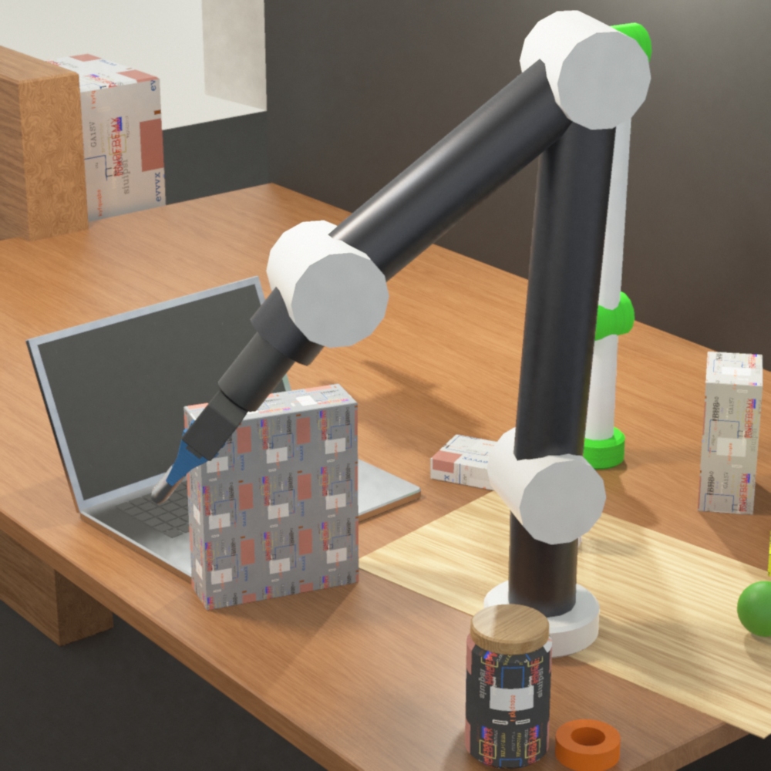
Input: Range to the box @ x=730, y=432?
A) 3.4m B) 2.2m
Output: B) 2.2m
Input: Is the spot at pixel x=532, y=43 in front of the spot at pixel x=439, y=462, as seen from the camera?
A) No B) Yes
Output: B) Yes
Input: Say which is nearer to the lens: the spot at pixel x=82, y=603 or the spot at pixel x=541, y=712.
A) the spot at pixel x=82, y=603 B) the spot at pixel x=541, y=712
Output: B) the spot at pixel x=541, y=712
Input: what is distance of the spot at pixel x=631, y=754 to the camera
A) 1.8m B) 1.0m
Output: A) 1.8m
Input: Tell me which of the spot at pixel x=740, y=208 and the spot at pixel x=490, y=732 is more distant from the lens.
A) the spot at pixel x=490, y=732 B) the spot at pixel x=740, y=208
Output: B) the spot at pixel x=740, y=208
